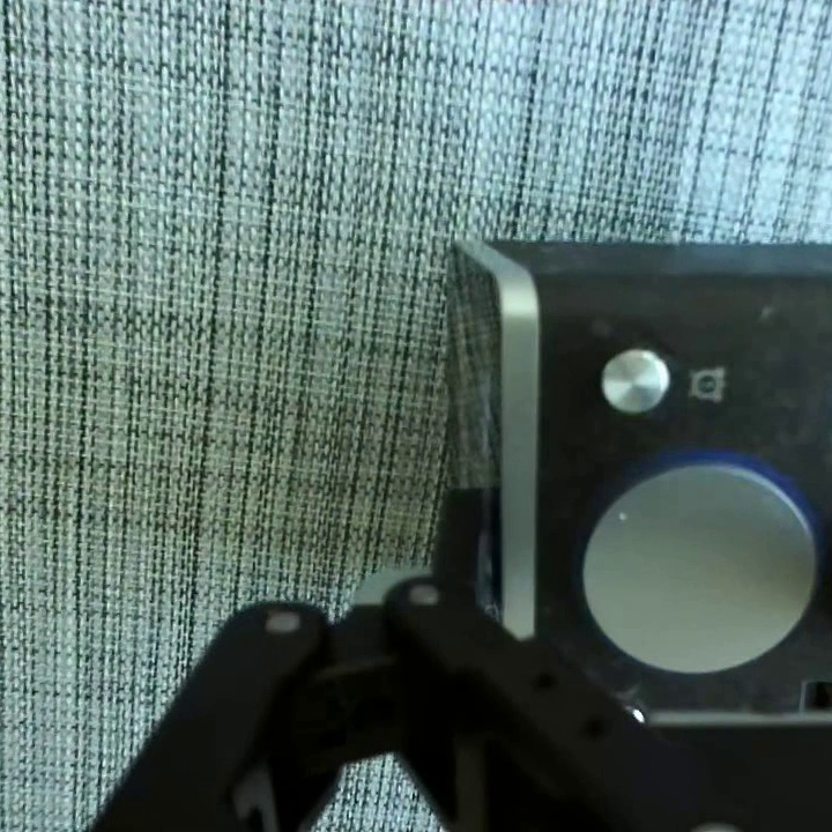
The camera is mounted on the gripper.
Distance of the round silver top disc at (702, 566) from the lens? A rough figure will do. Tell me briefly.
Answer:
The round silver top disc at (702, 566) appears at a camera distance of 14 centimetres.
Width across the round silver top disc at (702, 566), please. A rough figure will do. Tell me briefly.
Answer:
The physical width of the round silver top disc at (702, 566) comes out to 4 centimetres.
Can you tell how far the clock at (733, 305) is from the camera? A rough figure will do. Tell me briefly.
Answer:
The clock at (733, 305) lies at roughly 13 centimetres from the camera.
